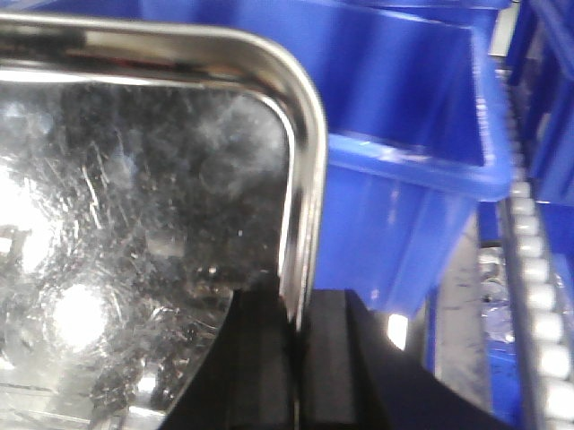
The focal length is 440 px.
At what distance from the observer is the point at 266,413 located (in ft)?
0.252

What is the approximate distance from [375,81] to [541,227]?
279mm

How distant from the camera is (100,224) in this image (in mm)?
150

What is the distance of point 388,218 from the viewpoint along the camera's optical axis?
1.028 feet

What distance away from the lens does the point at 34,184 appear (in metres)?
0.150

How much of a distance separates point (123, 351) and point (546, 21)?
0.639m

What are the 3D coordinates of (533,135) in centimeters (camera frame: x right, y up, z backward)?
(32.5, 8.7, -59.2)

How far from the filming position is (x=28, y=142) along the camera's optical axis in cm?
14.9

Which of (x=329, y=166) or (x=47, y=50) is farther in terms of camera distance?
(x=329, y=166)

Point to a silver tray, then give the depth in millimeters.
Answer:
(134, 197), 149 millimeters

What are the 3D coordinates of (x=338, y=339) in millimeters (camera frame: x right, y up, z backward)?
(11, -30, -96)

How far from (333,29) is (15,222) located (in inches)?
20.49

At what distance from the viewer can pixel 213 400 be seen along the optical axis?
76 millimetres

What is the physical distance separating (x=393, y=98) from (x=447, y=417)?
1.959ft

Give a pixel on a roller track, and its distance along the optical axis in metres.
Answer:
(538, 296), 0.429 metres

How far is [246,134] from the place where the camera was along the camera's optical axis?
14.4 centimetres

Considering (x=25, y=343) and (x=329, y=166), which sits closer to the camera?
(x=25, y=343)

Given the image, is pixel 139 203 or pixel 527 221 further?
pixel 527 221

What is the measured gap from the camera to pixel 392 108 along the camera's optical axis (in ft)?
2.068
